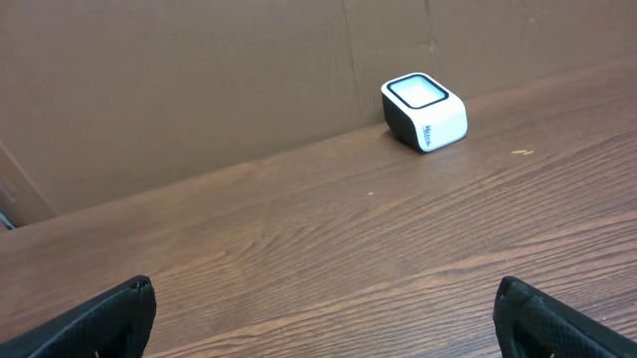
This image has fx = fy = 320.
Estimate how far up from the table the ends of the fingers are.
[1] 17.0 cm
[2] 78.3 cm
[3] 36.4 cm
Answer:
[1] 17.0 cm
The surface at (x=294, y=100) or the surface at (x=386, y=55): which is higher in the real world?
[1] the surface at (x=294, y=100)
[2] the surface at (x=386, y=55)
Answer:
[2] the surface at (x=386, y=55)
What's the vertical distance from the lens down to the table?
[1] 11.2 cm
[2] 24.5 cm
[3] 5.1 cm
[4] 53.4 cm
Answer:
[2] 24.5 cm
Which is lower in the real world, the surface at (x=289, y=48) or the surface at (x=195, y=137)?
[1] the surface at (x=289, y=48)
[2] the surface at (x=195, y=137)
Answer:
[2] the surface at (x=195, y=137)
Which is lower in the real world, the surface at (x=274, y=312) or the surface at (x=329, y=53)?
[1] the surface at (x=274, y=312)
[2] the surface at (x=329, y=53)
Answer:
[1] the surface at (x=274, y=312)
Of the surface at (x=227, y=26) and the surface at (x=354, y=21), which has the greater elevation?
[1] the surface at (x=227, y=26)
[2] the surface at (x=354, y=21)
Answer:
[1] the surface at (x=227, y=26)
